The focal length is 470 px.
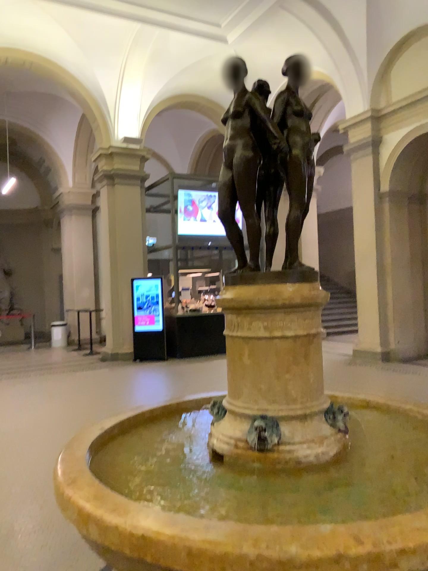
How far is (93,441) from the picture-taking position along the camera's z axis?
2.31 m

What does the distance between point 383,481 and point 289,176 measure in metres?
1.35

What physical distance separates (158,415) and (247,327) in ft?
3.51

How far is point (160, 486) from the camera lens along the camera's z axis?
2.00 metres

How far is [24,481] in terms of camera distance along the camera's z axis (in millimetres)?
3775

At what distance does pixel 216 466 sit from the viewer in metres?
2.11

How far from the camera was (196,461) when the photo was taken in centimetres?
217

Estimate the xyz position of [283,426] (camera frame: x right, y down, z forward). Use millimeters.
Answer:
(294, 616, 1991)

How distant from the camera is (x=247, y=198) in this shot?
6.85 feet

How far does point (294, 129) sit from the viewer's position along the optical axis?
2.13 metres

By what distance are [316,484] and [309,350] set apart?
1.79 ft

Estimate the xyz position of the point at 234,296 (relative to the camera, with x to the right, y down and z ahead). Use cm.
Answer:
(9, 8, 206)

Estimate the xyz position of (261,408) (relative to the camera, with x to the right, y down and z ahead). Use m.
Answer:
(0.20, 0.55, 2.01)

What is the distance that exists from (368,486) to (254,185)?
134cm

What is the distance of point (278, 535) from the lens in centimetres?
135

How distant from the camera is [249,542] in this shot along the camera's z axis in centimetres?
132

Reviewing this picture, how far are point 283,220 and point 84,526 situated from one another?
1.43m

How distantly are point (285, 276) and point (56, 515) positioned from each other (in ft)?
8.04
